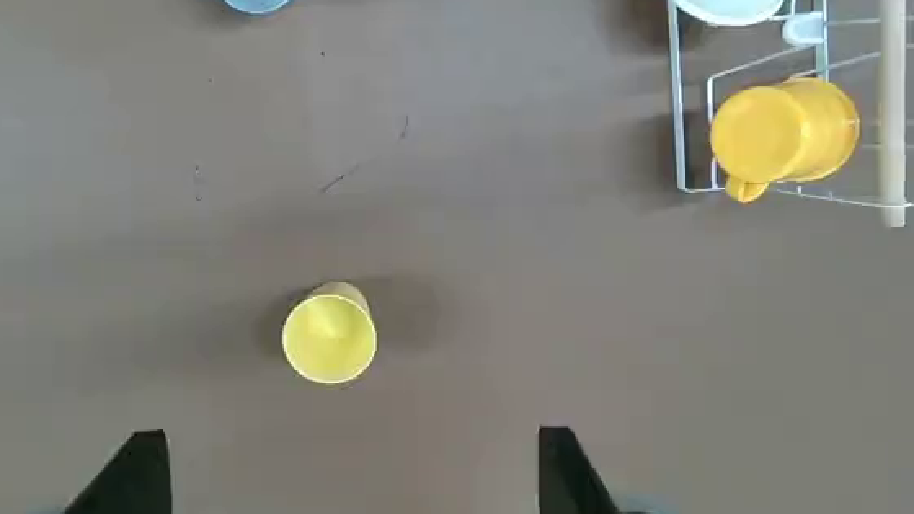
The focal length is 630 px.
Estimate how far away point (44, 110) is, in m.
0.57
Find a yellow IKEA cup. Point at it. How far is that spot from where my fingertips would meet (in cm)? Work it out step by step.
Where the fingertips would meet: at (359, 431), depth ≈ 15.6 cm
Yellow IKEA cup: at (792, 129), depth ≈ 40.9 cm
Forward = object depth - fingertip depth = 40.9 - 15.6 = 25.3 cm
Right of the fingertips ≈ 26.8 cm
Down from the fingertips ≈ -10.7 cm
Total distance = √(forward² + right² + down²) = √(25.3² + 26.8² + (-10.7)²) = 38.4 cm
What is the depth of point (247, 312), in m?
0.60
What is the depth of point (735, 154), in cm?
43.9
